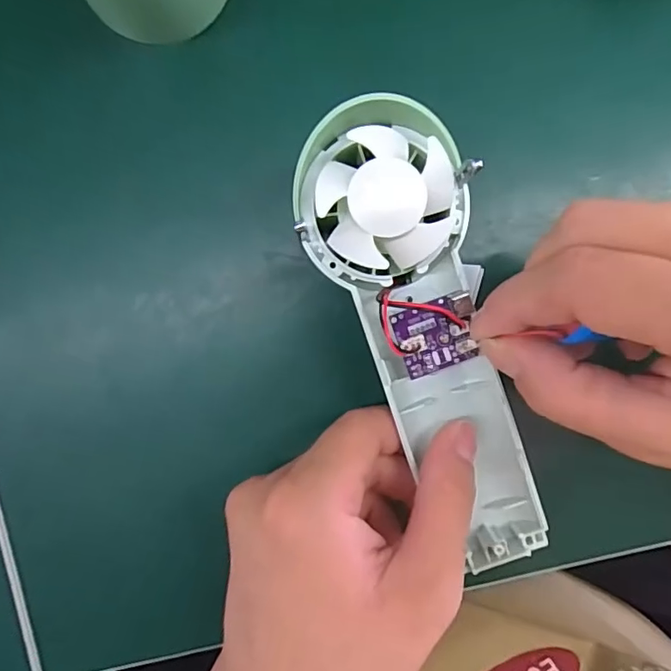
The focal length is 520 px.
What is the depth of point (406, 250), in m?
0.179
